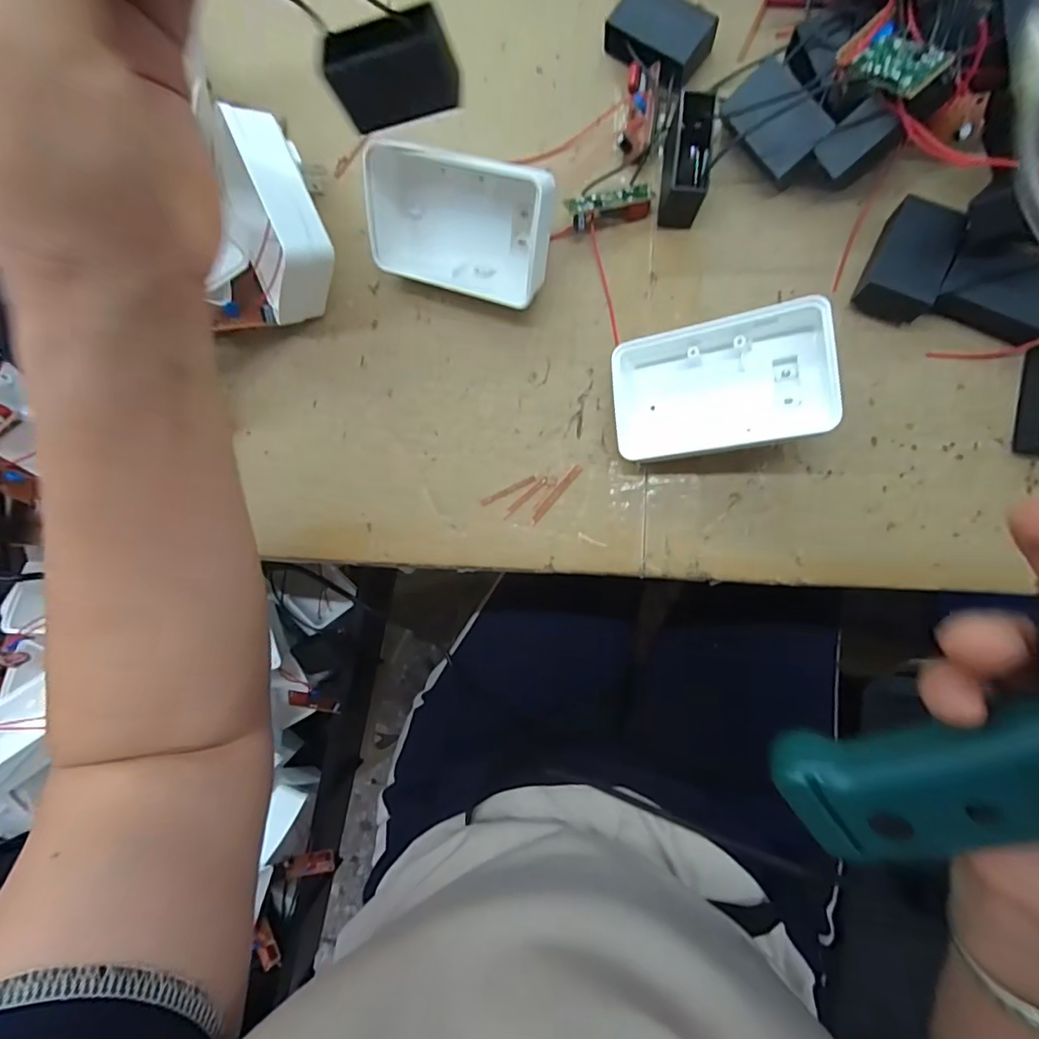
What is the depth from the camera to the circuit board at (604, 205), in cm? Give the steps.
Opposite edges: (568, 211), (653, 193)
Actual size parallel to the image plane ~ 4.4 cm
Apparent size = sqrt((653 - 568)**2 + (211 - 193)**2) = 87 px
Focal length ~ 530 px
Depth = focal length * actual size / apparent size = 530 * 4.4 / 87 = 26.8 cm
